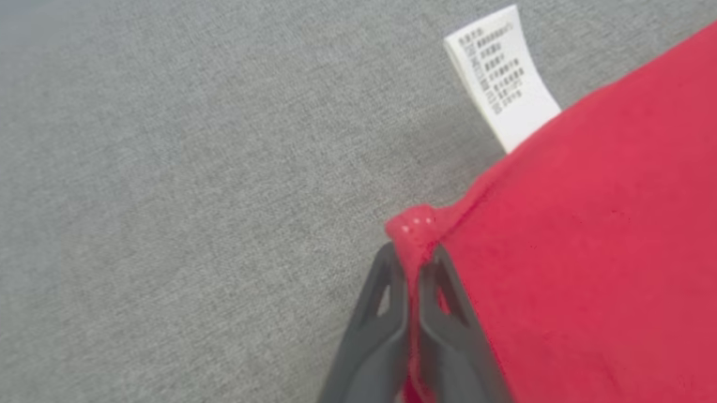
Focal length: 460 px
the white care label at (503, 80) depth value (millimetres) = 132
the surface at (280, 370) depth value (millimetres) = 134
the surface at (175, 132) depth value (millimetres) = 179
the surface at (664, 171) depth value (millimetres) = 131
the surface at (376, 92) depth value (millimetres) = 173
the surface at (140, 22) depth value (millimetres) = 213
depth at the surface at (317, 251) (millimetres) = 148
